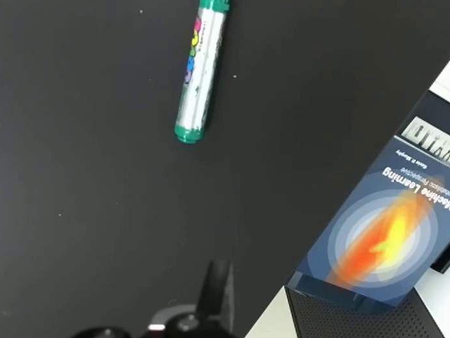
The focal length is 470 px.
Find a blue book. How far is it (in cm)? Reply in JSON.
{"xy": [413, 201], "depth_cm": 67.8}
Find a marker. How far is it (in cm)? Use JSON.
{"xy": [201, 68], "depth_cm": 29.7}
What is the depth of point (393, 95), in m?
0.343
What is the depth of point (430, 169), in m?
0.659
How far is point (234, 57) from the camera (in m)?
0.314
